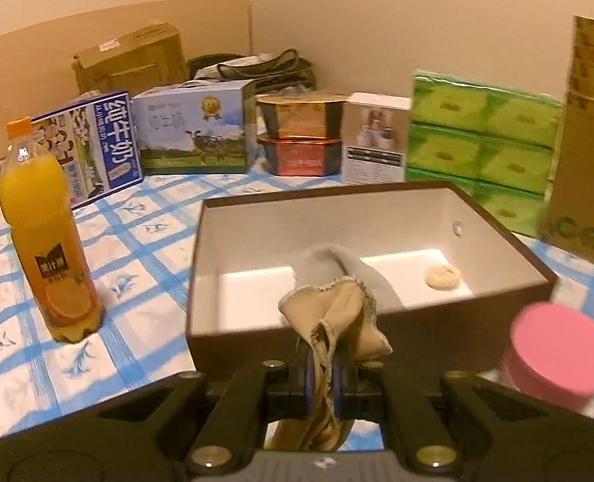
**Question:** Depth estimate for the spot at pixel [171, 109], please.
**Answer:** Approx. 81.4cm.

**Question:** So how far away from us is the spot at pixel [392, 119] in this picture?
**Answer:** Approx. 67.1cm.

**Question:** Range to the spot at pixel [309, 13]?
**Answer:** Approx. 144.5cm.

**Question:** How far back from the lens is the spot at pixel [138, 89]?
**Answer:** Approx. 121.4cm.

